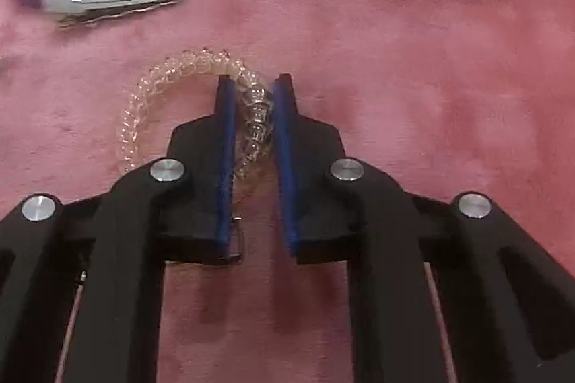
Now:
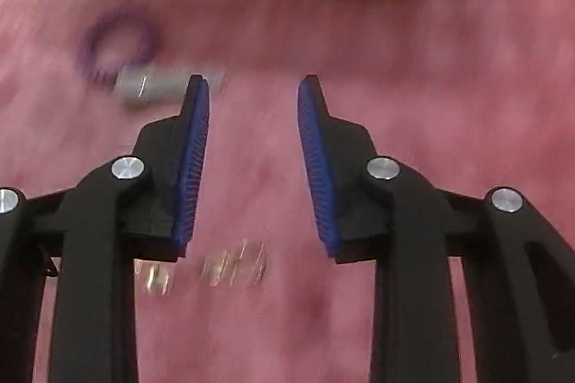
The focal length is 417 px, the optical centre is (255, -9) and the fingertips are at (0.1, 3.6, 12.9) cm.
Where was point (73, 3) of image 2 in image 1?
out of view
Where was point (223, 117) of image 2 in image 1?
[179, 37]
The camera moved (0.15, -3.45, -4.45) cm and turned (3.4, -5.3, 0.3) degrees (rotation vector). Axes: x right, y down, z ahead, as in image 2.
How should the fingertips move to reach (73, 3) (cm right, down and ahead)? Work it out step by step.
In image 1: out of view, so can't triangulate
Depth ≈ 26.8 cm
Right of the camera ≈ -12.6 cm
Down from the camera ≈ 0.9 cm
From the fingertips = (right, down, depth) - fingertips = (-12.6, 0.9, 26.8) - (0.1, 3.6, 12.9) = (-12.7, -2.7, 13.9) cm
Between the fingers? no
